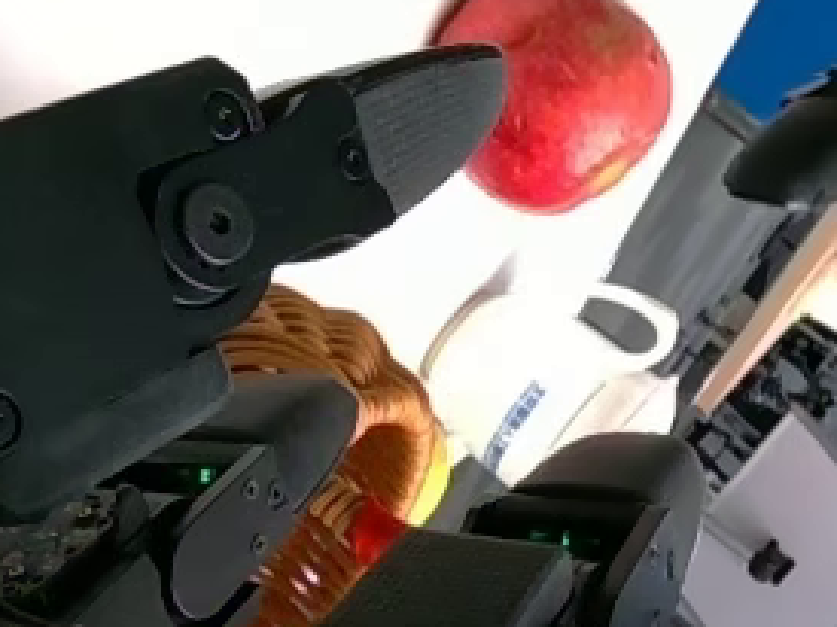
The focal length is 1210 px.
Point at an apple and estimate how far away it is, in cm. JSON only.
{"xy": [585, 114], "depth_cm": 38.6}
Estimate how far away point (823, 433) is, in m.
1.602
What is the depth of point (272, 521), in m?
0.140
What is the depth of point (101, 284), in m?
0.081
